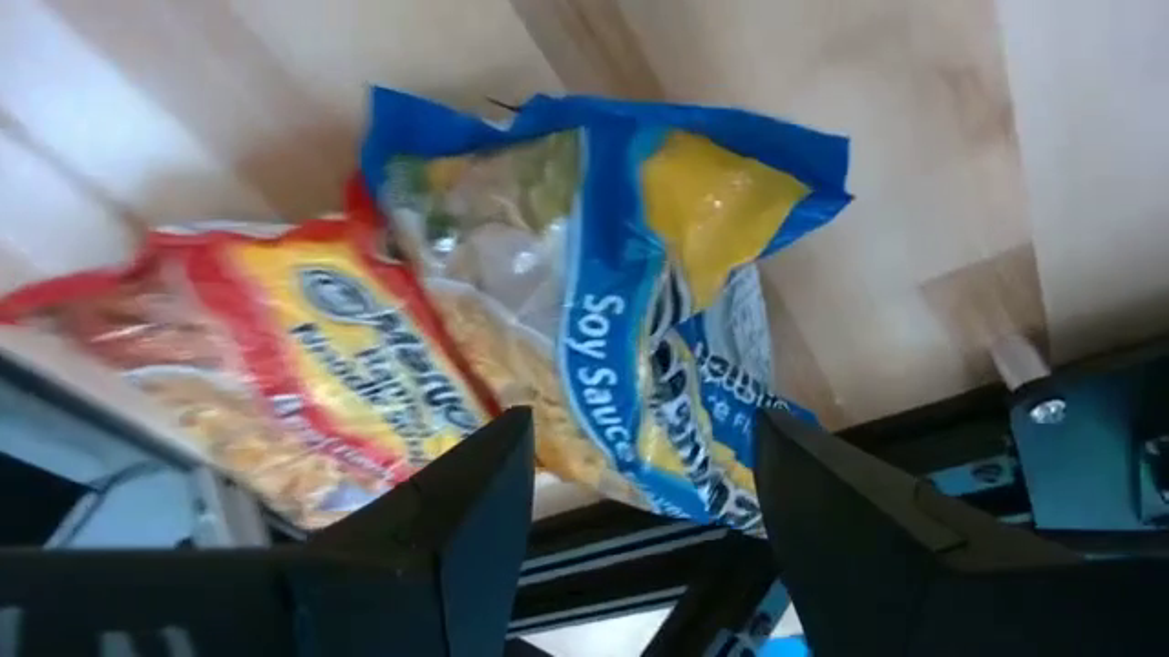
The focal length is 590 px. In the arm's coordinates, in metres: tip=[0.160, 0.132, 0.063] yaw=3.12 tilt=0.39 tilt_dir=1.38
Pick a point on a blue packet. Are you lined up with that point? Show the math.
Blue packet: pixel (621, 294)
Where the gripper would land: (650, 368)
Error right in the image ≈ -0.007 m
Error up in the image ≈ 0.015 m
Image right, in the arm's axes = (cos(yaw), sin(yaw)) = (cos(3.12), sin(3.12)) = (-1.000, 0.022)
Image up, in the arm's axes = (-sin(yaw), cos(yaw)) = (-0.022, -1.000)
Move = error right × image right + error up × image up = -0.007 × (-1.000, 0.022) + 0.015 × (-0.022, -1.000) = (0.007, -0.015) m
Target = tip + move = (0.160, 0.132) + (0.007, -0.015) = (0.167, 0.117) m
Length of the move = √(0.007² + (-0.015)²) = 0.017 m
Lined up (within 0.02 m)? 0.017 < 0.02, so yes
